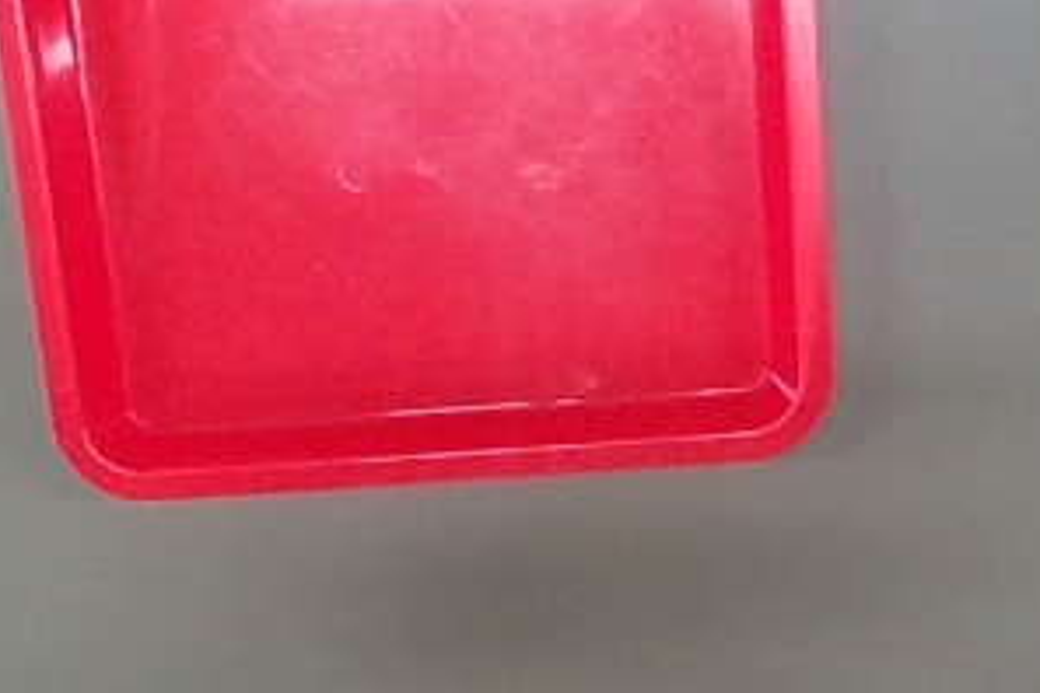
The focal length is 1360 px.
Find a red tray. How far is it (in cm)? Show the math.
Position in the image: (418, 138)
Edge pixels: (19, 186), (816, 128)
Size in pixels = √((816 - 19)² + (186 - 128)²) = 799 px
Real size ≈ 32.8 cm
Depth = focal length × real size / size in pixels = 1360 × 32.8 / 799 = 55.8 cm
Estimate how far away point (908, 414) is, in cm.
59.5
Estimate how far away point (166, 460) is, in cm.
58.4
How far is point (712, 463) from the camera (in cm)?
57.2
